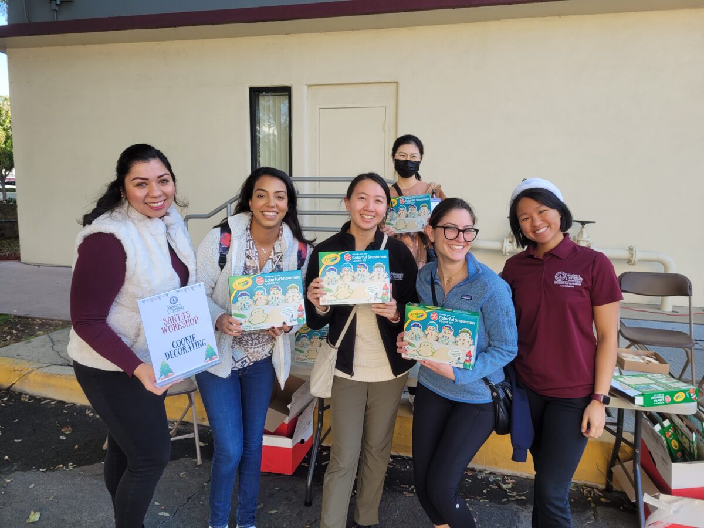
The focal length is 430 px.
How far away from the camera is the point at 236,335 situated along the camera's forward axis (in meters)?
2.06

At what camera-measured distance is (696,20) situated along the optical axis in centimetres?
533

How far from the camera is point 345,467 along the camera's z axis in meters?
2.18

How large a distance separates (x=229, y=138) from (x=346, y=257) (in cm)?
577

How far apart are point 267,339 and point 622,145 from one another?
5.61m

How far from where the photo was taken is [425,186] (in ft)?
10.6

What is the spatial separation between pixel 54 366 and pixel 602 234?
6638 millimetres

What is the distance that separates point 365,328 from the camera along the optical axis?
2.19 meters

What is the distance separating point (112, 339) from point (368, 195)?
1256mm

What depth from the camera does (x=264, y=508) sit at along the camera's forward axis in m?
2.61

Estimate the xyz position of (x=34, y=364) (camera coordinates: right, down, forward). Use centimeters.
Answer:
(-304, 96, 414)

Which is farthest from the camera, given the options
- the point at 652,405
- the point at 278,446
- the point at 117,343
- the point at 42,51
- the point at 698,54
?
the point at 42,51

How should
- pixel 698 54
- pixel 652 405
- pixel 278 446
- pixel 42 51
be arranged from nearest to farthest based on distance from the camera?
pixel 652 405 → pixel 278 446 → pixel 698 54 → pixel 42 51

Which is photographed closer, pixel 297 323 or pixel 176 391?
pixel 297 323

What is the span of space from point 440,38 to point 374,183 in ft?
16.1

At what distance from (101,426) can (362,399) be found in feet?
8.56

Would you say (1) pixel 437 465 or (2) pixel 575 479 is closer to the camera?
(1) pixel 437 465

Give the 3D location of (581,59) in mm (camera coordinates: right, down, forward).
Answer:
(2994, -2665, 5645)

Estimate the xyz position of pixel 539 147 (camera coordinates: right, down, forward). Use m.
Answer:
(2.56, -1.59, 5.91)

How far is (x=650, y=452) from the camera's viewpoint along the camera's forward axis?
2.47 m

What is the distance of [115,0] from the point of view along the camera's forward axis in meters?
7.21

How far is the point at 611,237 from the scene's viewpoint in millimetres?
5891

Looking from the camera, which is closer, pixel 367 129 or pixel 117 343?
pixel 117 343
